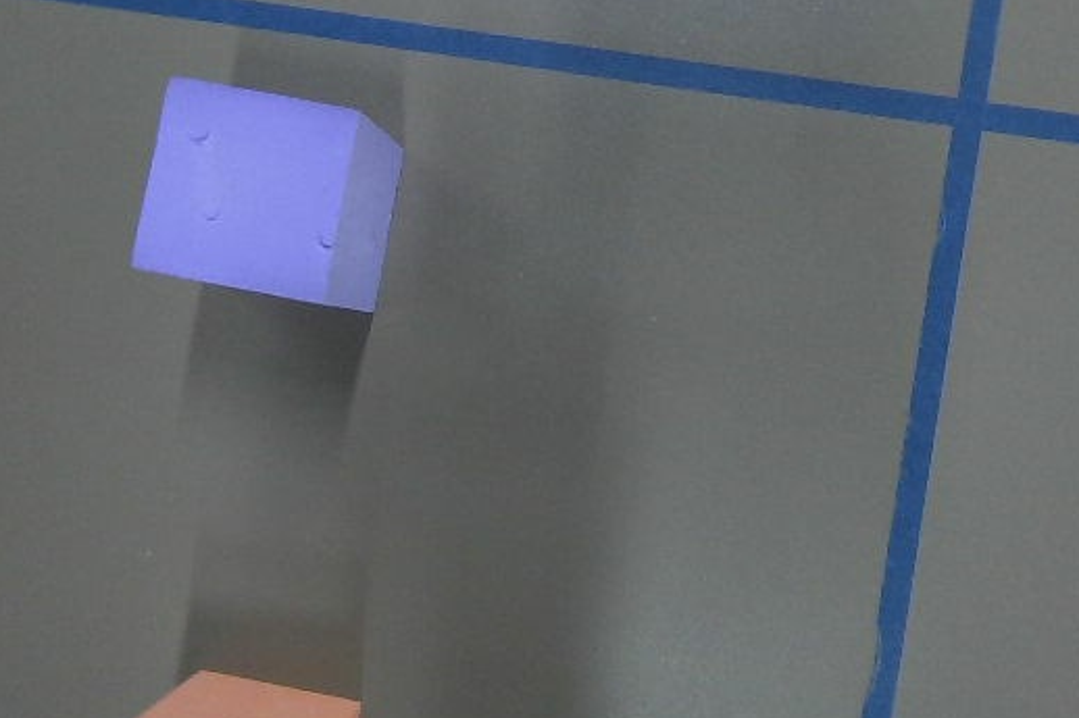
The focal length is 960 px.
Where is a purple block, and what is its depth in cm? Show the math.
Location: (271, 188)
Opposite edges: (252, 290), (288, 98)
Apparent size = √((288 - 252)² + (290 - 98)²) = 195 px
Physical size ≈ 5.9 cm
Depth = focal length · physical size / apparent size = 960 · 5.9 / 195 = 29.0 cm
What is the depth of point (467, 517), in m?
0.355
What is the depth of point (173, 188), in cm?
29.0
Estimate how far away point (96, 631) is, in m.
0.366
